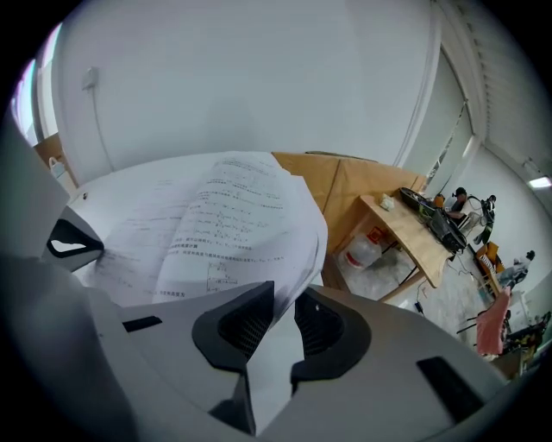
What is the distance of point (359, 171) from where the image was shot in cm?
73.8

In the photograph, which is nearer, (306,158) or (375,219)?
(306,158)

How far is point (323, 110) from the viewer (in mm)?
500

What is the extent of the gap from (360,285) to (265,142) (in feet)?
4.94

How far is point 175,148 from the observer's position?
44.6 cm

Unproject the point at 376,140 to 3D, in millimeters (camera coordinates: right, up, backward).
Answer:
(639, 534, -674)

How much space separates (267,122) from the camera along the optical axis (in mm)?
494

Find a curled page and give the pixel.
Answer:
(216, 216)

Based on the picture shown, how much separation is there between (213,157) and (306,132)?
45.8 centimetres

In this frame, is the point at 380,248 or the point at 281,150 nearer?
the point at 281,150

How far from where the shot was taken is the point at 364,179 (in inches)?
31.40

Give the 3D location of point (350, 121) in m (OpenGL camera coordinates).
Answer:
(0.381, 0.541, -0.561)

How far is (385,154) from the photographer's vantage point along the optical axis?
778 mm

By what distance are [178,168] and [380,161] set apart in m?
1.22

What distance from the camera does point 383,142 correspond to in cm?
69.2

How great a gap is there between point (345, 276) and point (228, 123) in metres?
1.52

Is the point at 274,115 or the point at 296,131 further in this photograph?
the point at 296,131

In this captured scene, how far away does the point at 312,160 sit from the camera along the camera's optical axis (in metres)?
0.61
